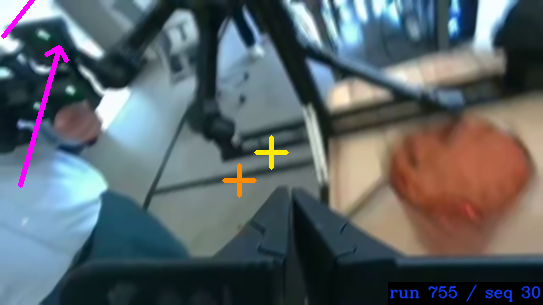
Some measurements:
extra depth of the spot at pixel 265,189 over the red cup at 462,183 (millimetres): 1505
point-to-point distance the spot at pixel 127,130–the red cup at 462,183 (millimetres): 3505
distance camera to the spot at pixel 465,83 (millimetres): 541
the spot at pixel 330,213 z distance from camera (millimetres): 80
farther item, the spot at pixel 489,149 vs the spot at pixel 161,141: spot at pixel 161,141
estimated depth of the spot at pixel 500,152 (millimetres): 200
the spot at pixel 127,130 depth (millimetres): 3193
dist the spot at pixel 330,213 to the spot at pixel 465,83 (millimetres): 611
